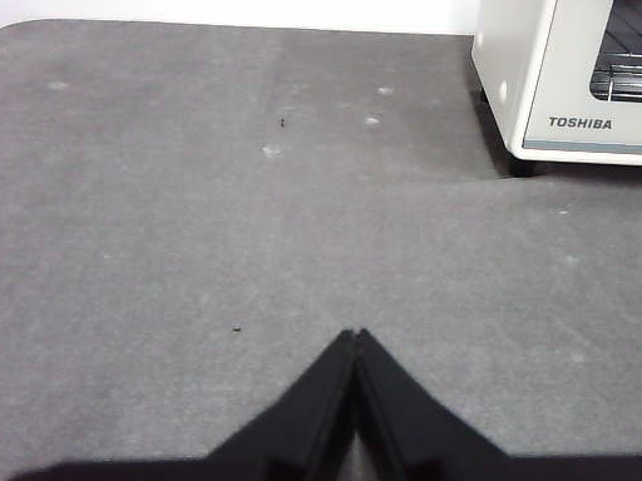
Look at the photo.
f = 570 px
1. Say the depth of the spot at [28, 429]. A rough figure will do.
24 cm
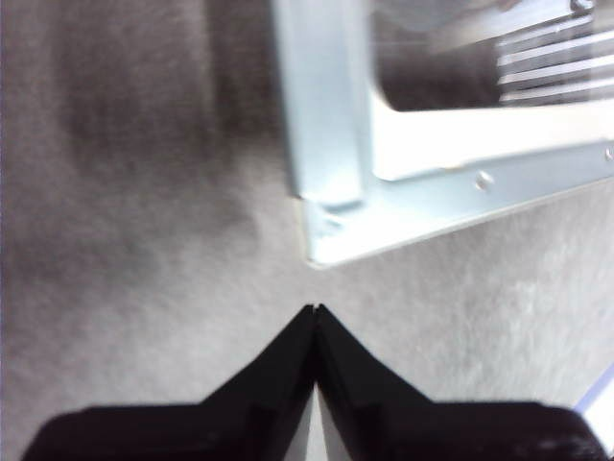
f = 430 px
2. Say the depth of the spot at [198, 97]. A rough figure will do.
14 cm
